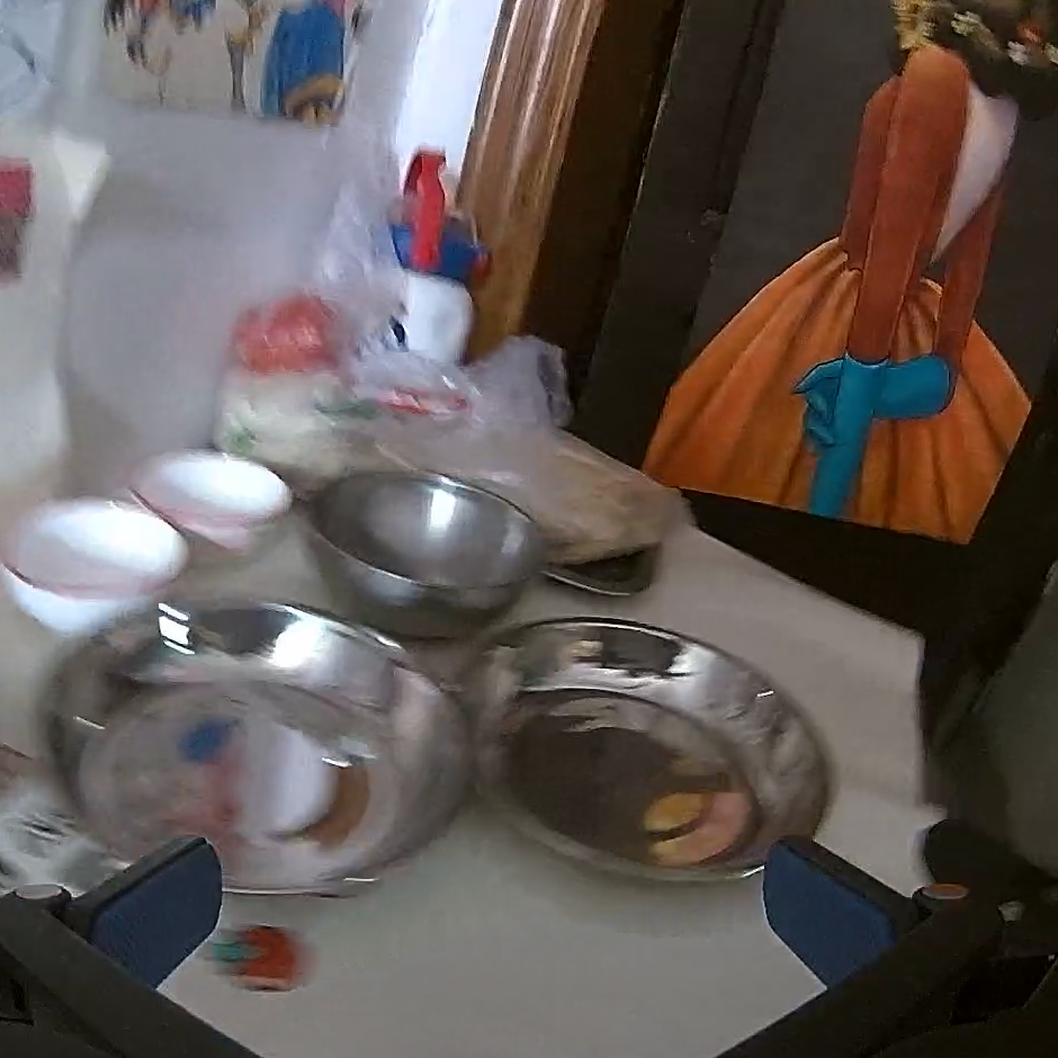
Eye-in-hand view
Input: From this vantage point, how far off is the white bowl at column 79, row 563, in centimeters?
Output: That's 38.0 centimeters.
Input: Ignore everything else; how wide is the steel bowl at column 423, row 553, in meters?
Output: Approximately 0.116 meters.
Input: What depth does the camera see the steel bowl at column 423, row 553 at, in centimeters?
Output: 45.0 centimeters from the camera.
